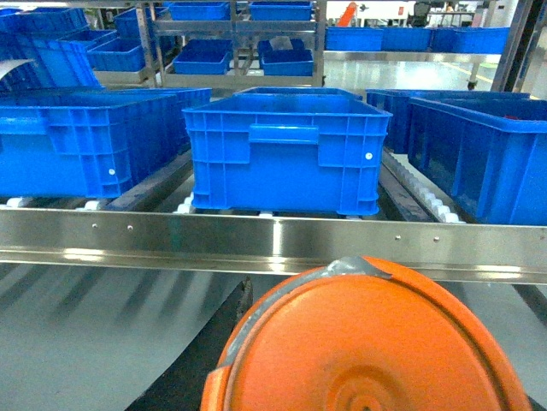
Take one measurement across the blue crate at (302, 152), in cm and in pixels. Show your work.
Real span: about 29.5 cm
Endpoints: (192, 148), (380, 156)
Span in pixels = sqrt((380 - 192)^2 + (156 - 148)^2) = 188 px
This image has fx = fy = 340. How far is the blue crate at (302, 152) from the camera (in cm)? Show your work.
Depth = focal length * real span / span in pixels = 340 * 29.5 / 188 = 53.4 cm
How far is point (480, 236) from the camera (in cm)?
51.5
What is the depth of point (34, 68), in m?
1.035
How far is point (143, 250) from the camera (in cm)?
54.7
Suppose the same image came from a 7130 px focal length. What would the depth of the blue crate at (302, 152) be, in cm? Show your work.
Depth = focal length * real span / span in pixels = 7130 * 29.5 / 188 = 1118.8 cm
